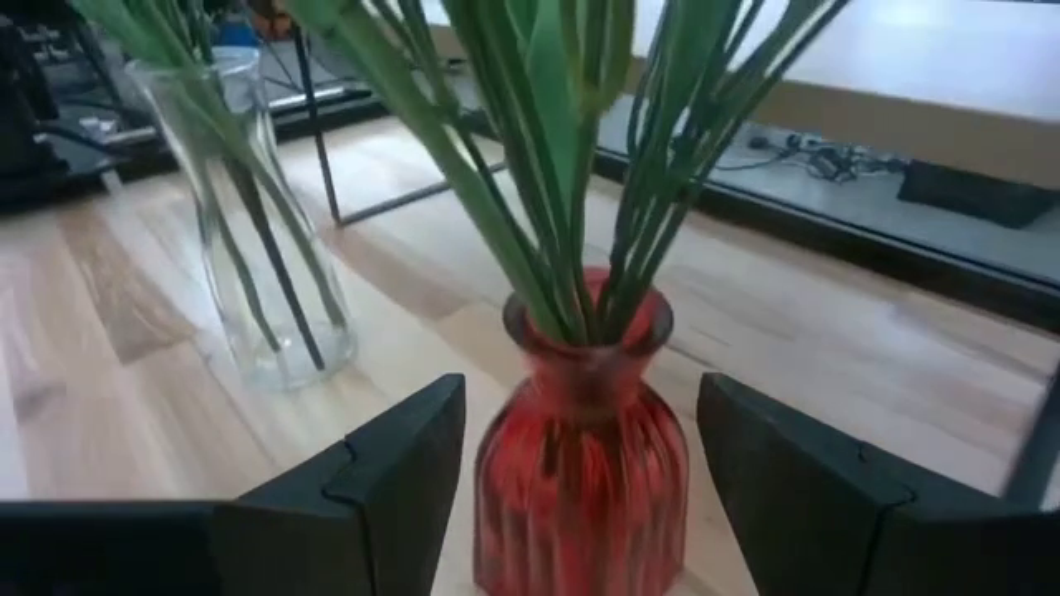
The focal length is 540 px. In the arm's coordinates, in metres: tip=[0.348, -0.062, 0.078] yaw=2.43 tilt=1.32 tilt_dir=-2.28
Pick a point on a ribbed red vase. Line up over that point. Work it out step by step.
Ribbed red vase: pixel (578, 472)
Where the gripper would land: (577, 482)
Error right in the picture ≈ 0.000 m
Error up in the picture ≈ 0.003 m
Picture right, in the arm's axes = (cos(yaw), sin(yaw)) = (cos(2.43), sin(2.43)) = (-0.757, 0.653)
Picture up, in the arm's axes = (-sin(yaw), cos(yaw)) = (-0.653, -0.757)
Move = error right × picture right + error up × picture up = 0.000 × (-0.757, 0.653) + 0.003 × (-0.653, -0.757) = (-0.002, -0.002) m
Target = tip + move = (0.348, -0.062) + (-0.002, -0.002) = (0.346, -0.064) m
Distance to move = √((-0.002)² + (-0.002)²) = 0.003 m
Lined up before moving (within 0.02 m)? 0.003 < 0.02, so yes
